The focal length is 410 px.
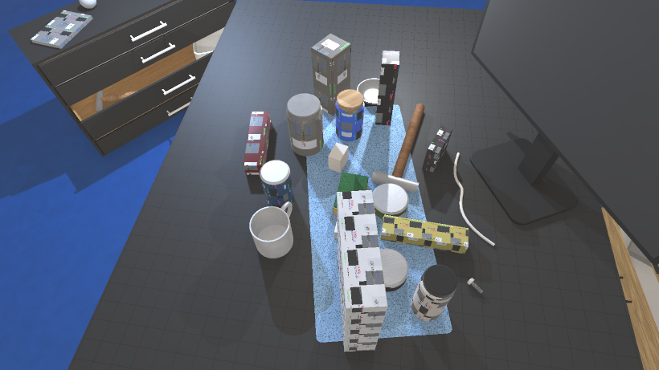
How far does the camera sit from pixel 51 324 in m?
1.548

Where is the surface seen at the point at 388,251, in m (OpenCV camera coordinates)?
(0.124, 0.140, 0.870)

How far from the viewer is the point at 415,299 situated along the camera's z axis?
0.784 meters

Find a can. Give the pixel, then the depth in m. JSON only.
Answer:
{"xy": [277, 183], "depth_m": 0.872}

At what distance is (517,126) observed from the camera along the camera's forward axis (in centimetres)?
110.4

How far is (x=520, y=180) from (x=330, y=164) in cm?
45.3

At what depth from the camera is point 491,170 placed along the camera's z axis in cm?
101.3

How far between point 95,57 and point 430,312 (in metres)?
1.648

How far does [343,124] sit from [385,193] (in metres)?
0.209

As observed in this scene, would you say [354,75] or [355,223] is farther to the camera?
[354,75]

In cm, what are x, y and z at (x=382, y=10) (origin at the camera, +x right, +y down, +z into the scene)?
(18.0, -59.7, 141.4)

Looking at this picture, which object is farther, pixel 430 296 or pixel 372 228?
pixel 430 296

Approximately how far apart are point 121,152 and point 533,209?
1.850 m

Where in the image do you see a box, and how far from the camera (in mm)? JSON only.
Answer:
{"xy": [359, 271], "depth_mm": 606}

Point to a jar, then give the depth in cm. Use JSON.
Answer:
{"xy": [305, 124], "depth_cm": 95.9}

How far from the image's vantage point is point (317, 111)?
0.952 metres

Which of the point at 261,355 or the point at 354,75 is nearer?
the point at 261,355

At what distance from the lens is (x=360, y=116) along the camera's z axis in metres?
1.019

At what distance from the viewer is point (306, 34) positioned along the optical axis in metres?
1.350

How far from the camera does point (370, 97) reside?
3.844 feet
